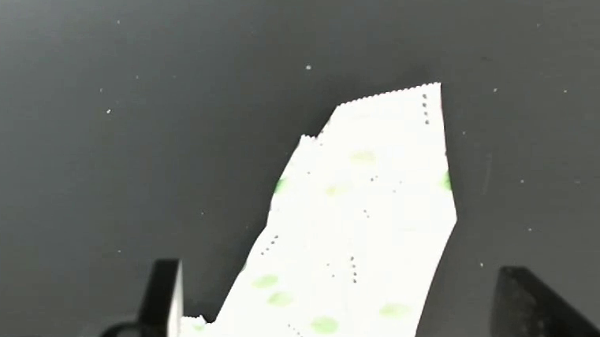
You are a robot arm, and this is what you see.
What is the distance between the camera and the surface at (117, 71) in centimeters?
33.2 centimetres
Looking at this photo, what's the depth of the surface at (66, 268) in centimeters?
37.9 centimetres
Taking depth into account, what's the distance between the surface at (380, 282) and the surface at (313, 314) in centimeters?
4.7 centimetres
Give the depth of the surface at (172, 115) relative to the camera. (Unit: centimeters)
34.0 centimetres
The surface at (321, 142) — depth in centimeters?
33.3 centimetres
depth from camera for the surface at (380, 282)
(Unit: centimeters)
35.5 centimetres
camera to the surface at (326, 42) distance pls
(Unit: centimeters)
32.3 centimetres
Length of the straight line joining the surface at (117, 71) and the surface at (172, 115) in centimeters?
4.0 centimetres
